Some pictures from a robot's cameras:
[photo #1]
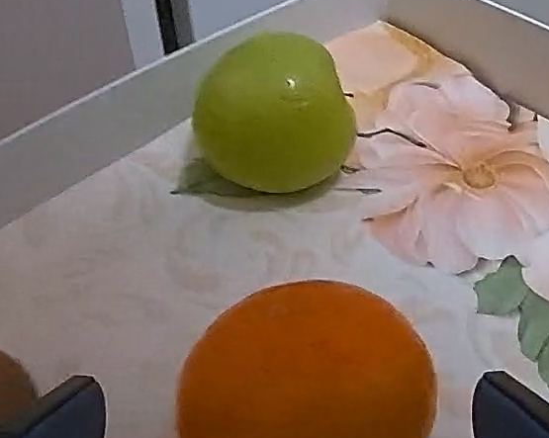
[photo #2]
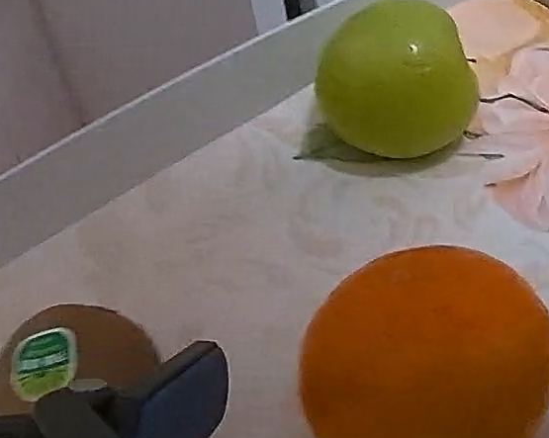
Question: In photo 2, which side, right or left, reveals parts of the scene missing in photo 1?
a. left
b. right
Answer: a. left

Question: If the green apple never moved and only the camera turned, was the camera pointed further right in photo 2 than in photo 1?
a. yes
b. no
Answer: b. no

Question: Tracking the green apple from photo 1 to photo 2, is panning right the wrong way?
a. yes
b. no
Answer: b. no

